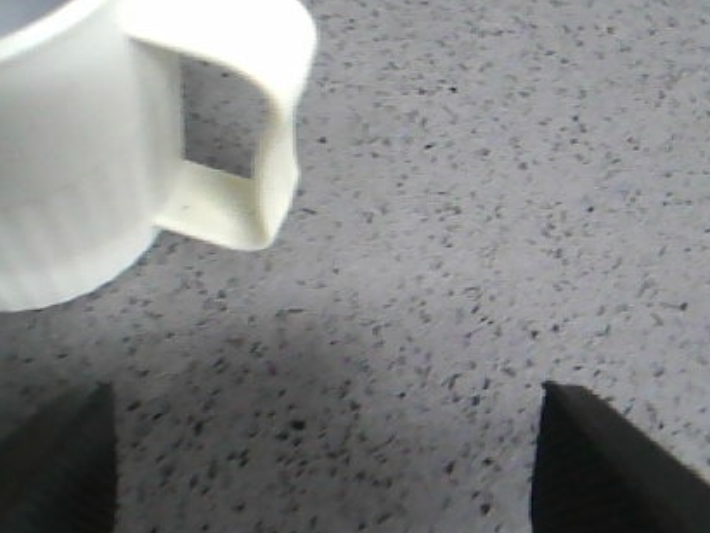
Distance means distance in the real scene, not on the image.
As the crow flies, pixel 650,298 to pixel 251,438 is 10.7 cm.
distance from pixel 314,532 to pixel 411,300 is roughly 6.0 cm
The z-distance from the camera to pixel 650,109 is 24.5 cm.
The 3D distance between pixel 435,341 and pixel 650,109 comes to 9.6 cm.
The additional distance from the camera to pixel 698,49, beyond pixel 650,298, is 3.4 cm.
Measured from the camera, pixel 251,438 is 19.5 cm away.
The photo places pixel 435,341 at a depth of 21.0 cm.
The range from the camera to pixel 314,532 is 18.9 cm.
